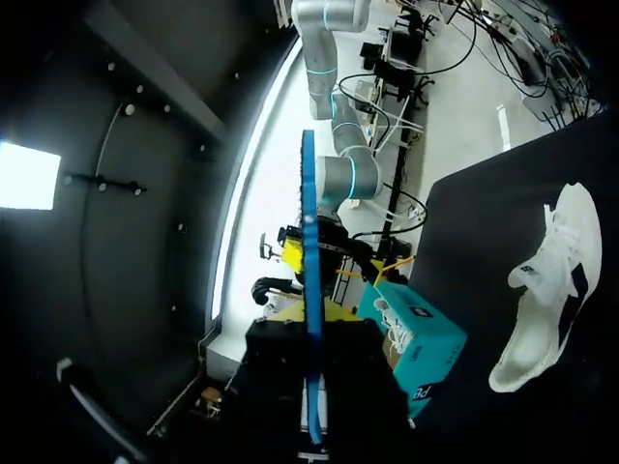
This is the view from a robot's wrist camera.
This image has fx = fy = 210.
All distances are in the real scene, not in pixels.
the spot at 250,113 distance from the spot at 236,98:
0.51 m.
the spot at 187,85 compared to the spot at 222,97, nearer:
The spot at 187,85.
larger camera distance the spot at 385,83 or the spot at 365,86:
The spot at 365,86.
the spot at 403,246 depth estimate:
2.31 m.
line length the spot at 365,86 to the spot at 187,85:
3.13 m.
